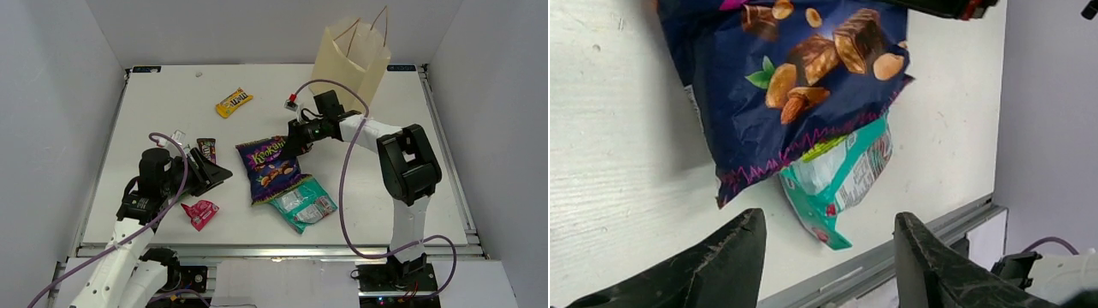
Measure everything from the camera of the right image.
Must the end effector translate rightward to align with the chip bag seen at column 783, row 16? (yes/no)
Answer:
no
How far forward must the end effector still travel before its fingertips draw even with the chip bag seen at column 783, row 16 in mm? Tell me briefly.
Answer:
Still 154 mm.
